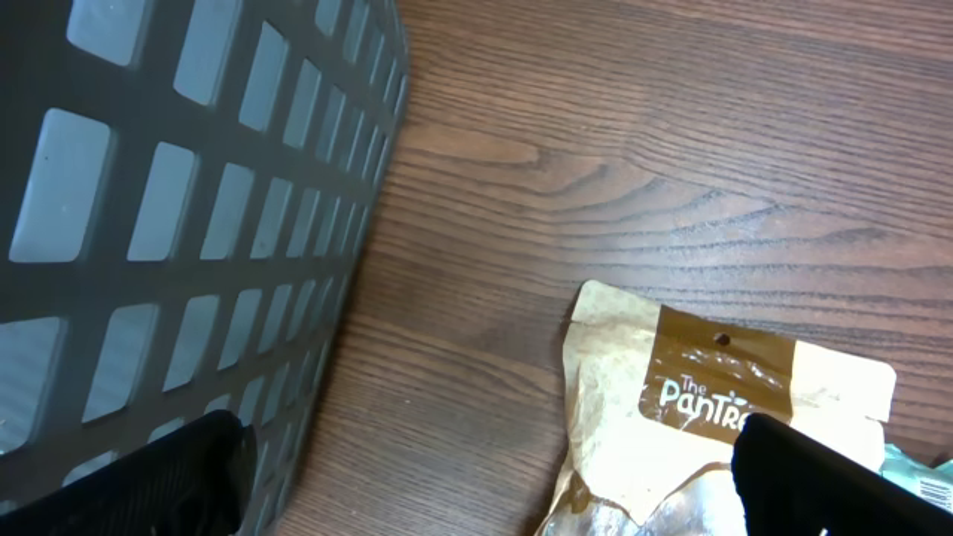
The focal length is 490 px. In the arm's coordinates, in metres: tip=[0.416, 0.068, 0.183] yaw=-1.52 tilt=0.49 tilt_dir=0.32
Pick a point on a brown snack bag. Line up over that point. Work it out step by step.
Brown snack bag: pixel (673, 372)
Spot straight below the gripper: (521, 334)
Offset right in the picture ≈ 0.077 m
Offset up in the picture ≈ -0.015 m
Picture right, in the arm's axes = (cos(yaw), sin(yaw)) = (cos(-1.52), sin(-1.52)) = (0.051, -0.999)
Picture up, in the arm's axes = (-sin(yaw), cos(yaw)) = (0.999, 0.051)
Move = offset right × picture right + offset up × picture up = 0.077 × (0.051, -0.999) + (-0.015) × (0.999, 0.051) = (-0.011, -0.078) m
New position = tip + move = (0.416, 0.068) + (-0.011, -0.078) = (0.405, -0.010) m
Length of the move = √((-0.011)² + (-0.078)²) = 0.079 m
Lined up before moving (within 0.02 m)? 0.079 ≥ 0.02, so no
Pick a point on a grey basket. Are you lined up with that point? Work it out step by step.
Grey basket: pixel (203, 112)
Spot straight below the gripper: (521, 334)
Offset right in the picture ≈ -0.065 m
Offset up in the picture ≈ 0.070 m
Picture right, in the arm's axes = (cos(yaw), sin(yaw)) = (cos(-1.52), sin(-1.52)) = (0.051, -0.999)
Picture up, in the arm's axes = (-sin(yaw), cos(yaw)) = (0.999, 0.051)
Move = offset right × picture right + offset up × picture up = -0.065 × (0.051, -0.999) + 0.070 × (0.999, 0.051) = (0.067, 0.069) m
New position = tip + move = (0.416, 0.068) + (0.067, 0.069) = (0.483, 0.137) m
Length of the move = √(0.067² + 0.069²) = 0.096 m
Lined up (within 0.02 m)? 0.096 ≥ 0.02, so no
